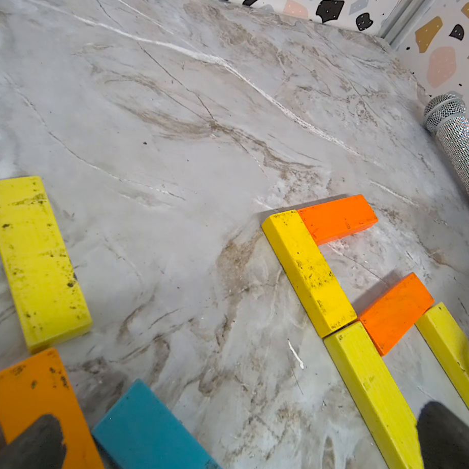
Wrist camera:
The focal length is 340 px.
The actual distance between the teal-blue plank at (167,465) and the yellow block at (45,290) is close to 0.096 m.
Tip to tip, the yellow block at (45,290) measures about 0.090 m.
